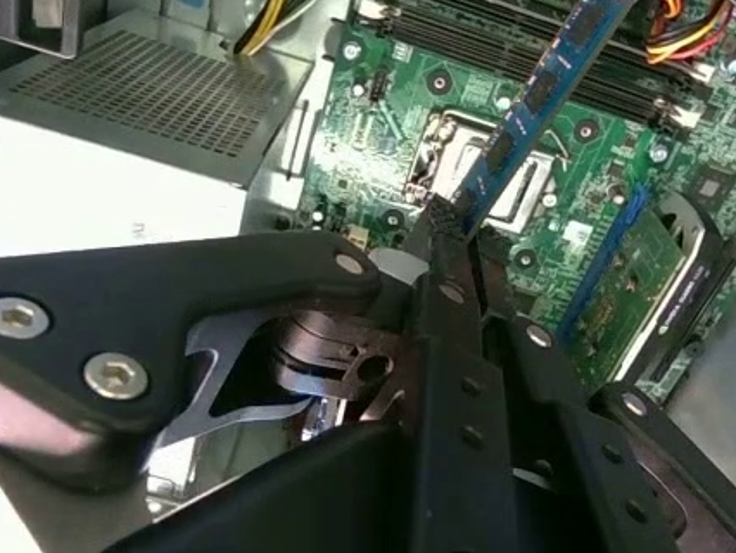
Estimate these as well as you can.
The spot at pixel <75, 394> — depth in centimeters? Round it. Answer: 7 cm.
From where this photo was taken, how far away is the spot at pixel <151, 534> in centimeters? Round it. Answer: 6 cm.
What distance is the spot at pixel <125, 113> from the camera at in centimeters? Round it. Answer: 22 cm.
